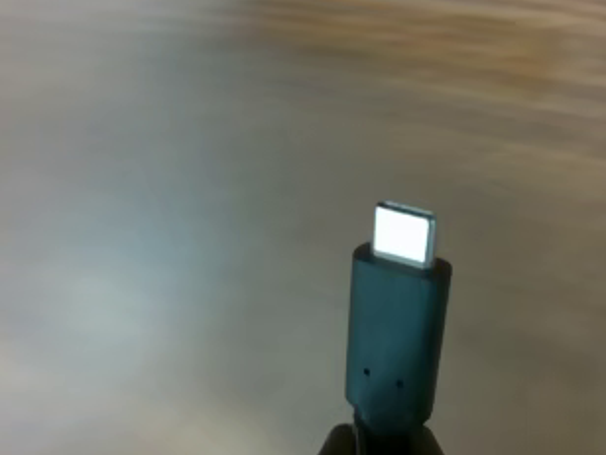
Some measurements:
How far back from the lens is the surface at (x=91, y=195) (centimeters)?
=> About 21.9 centimeters.
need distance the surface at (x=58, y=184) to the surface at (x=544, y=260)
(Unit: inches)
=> About 6.2 inches.
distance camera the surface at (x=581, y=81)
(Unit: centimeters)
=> About 14.4 centimeters.
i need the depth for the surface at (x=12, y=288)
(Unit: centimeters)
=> About 24.9 centimeters.
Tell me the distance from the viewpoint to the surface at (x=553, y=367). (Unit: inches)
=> About 6.7 inches.
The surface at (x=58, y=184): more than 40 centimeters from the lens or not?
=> No.
